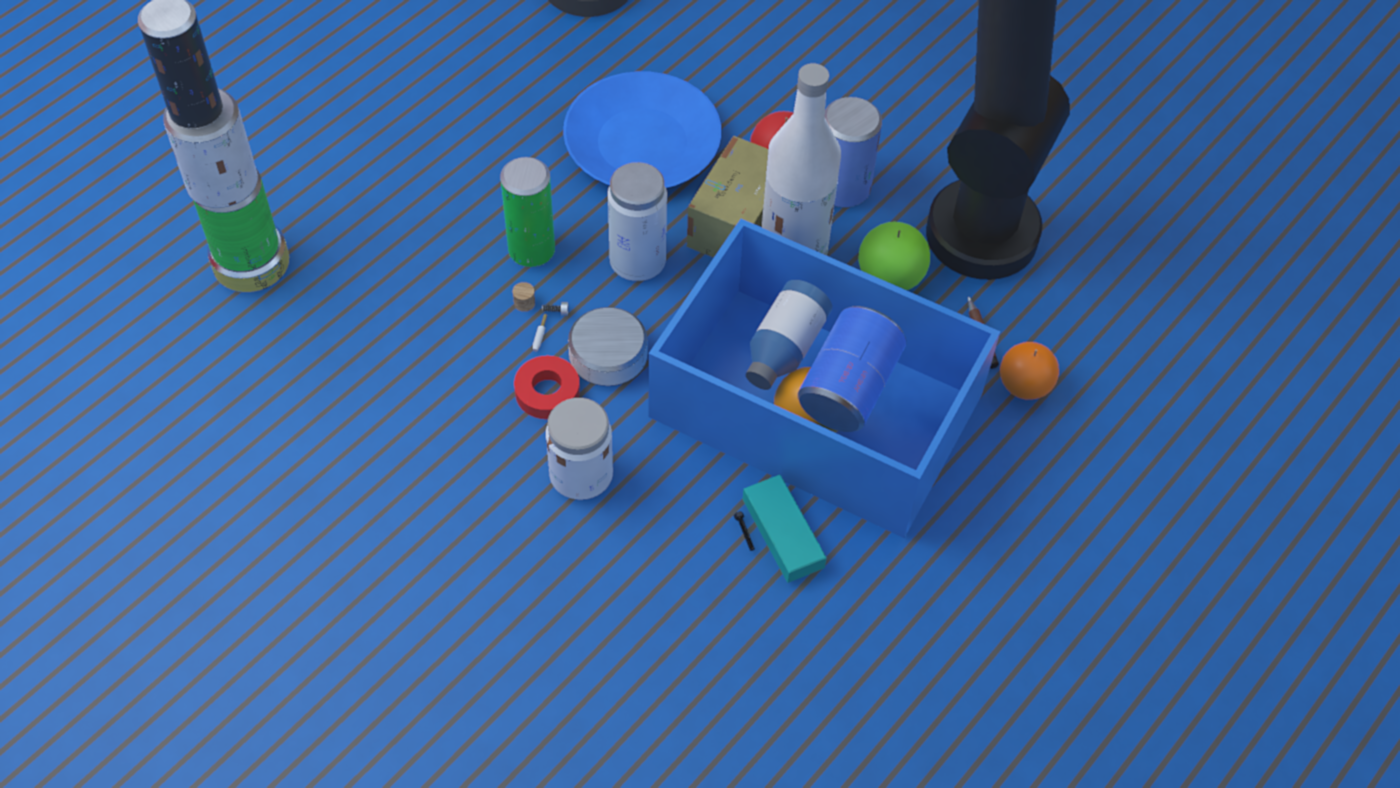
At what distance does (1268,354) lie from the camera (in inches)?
75.44

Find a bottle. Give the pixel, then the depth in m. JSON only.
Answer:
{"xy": [787, 332], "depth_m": 1.780}

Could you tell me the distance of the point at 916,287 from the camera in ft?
6.411

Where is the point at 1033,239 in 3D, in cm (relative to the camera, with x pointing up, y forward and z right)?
(17.4, 195.2, 37.5)

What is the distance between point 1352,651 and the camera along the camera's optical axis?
5.647 feet

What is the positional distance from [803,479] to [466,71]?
0.702m

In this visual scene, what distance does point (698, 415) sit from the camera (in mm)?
1795

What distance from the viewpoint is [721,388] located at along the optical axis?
68.19 inches

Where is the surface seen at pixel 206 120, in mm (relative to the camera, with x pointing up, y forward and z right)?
(269, 1710, -486)

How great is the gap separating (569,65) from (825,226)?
444mm

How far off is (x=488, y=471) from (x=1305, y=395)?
34.87 inches

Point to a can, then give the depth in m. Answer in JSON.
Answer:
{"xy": [852, 369], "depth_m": 1.713}

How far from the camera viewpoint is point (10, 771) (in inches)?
63.70

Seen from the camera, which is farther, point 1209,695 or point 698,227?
point 698,227

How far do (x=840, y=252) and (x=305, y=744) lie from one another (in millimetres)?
801

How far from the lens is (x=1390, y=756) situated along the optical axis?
1.662 metres

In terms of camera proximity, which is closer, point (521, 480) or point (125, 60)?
point (521, 480)

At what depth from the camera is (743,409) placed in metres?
1.742

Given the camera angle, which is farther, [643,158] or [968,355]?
[643,158]
